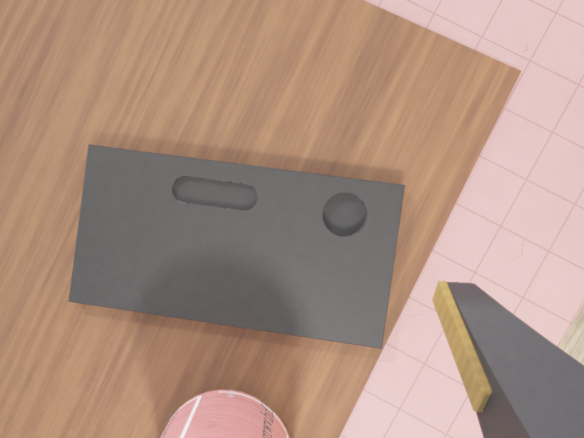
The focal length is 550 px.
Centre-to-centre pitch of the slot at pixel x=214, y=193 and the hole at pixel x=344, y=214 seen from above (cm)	6
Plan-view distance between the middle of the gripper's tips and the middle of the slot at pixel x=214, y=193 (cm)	3
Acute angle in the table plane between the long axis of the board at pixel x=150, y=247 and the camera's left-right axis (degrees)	8
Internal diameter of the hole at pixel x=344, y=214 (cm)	2
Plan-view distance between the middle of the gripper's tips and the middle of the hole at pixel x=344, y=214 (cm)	5
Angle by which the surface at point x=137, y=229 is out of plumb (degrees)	90
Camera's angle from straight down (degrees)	1
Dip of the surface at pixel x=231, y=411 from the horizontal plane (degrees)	90
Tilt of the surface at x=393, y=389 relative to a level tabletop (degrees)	0
